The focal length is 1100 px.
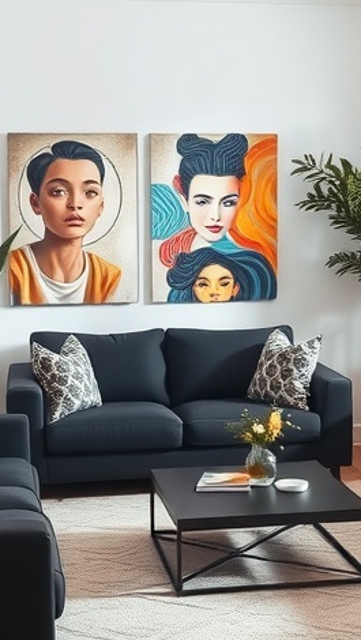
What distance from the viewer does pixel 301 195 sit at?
22.3ft

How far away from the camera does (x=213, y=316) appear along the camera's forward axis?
6.78 m

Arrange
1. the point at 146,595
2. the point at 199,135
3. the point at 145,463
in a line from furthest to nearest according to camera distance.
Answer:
1. the point at 199,135
2. the point at 145,463
3. the point at 146,595

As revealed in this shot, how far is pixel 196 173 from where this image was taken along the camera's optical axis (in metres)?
6.65

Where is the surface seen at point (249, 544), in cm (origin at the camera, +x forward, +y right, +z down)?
(469, 30, 96)

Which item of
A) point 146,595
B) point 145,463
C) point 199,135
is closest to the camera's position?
point 146,595

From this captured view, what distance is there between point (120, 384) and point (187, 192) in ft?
4.26

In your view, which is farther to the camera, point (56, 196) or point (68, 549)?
point (56, 196)

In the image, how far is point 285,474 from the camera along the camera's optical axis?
470 centimetres

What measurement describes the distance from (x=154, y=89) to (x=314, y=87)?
3.27 feet

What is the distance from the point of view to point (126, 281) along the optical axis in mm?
6651

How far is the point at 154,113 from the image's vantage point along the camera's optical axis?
6.62 metres

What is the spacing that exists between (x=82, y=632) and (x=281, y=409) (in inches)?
91.0

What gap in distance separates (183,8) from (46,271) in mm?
1777

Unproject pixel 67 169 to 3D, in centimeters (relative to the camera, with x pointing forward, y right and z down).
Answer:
(652, -67, -89)

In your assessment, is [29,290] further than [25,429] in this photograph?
Yes

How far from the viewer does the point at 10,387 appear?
221 inches

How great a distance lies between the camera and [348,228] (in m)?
6.60

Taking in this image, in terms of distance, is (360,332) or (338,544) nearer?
(338,544)

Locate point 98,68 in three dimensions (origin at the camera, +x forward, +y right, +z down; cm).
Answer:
(655, -48, -149)

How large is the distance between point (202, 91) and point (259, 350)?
1640mm

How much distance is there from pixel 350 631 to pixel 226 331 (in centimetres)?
281

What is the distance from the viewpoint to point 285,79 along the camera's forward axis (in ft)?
22.2
